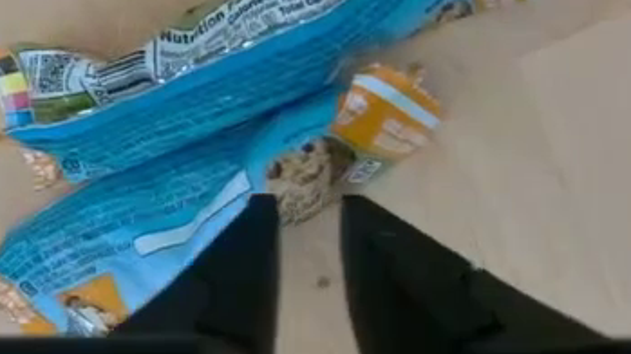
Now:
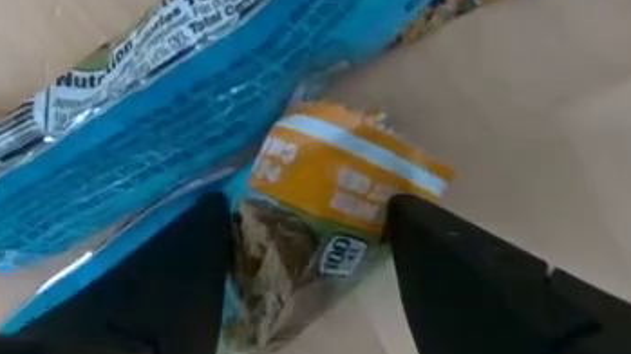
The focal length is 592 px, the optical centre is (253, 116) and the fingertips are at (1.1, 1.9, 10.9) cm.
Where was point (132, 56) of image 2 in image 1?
[226, 25]
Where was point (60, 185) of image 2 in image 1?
[153, 115]
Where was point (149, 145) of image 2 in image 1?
[230, 91]
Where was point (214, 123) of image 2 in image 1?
[282, 80]
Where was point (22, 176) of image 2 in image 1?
[129, 106]
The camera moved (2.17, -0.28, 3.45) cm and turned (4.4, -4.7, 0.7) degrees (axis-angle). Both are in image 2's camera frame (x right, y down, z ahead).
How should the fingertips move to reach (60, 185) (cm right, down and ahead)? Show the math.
Same point in image 1: (153, 115)
Lens distortion: small
With the camera's turn undone = (153, 115) rotated by (-4.4, 4.7, -0.7) degrees = (202, 161)
Disparity in x = 202 − 60 = 142 px
Pixels from centre = 202 − 253 = -51 px
Depth = (focal length × move right − pixels from centre × move ahead) / disparity = (592 × 2.17 − (-51) × 3.45) / 142 = (1284.64 − (-175.95)) / 142 = 1460.59 / 142 = 10.3 cm
Right of the camera = (x − centre x) × depth / focal length = (60 − 253) × 10.3 / 592 = -3.4 cm
Down from the camera = (y − centre y) × depth / focal length = (185 − 116) × 10.3 / 592 = 1.2 cm
From the fingertips = (right, down, depth) − fingertips = (-3.4, 1.2, 10.3) − (1.1, 1.9, 10.9) = (-4.5, -0.7, -0.6) cm
Between the fingers? maybe
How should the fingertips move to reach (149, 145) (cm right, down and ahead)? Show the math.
Same point in image 1: (230, 91)
Lens distortion: small
With the camera's turn undone = (230, 91) rotated by (-4.4, 4.7, -0.7) degrees = (279, 136)
Disparity in x = 279 − 149 = 130 px
Pixels from centre = 279 − 253 = 26 px
Depth = (focal length × move right − pixels from centre × move ahead) / disparity = (592 × 2.17 − 26 × 3.45) / 130 = (1284.64 − 89.7) / 130 = 1194.94 / 130 = 9.2 cm
Right of the camera = (x − centre x) × depth / focal length = (149 − 253) × 9.2 / 592 = -1.6 cm
Down from the camera = (y − centre y) × depth / focal length = (145 − 116) × 9.2 / 592 = 0.5 cm
From the fingertips = (right, down, depth) − fingertips = (-1.6, 0.5, 9.2) − (1.1, 1.9, 10.9) = (-2.7, -1.4, -1.7) cm
Between the fingers? no
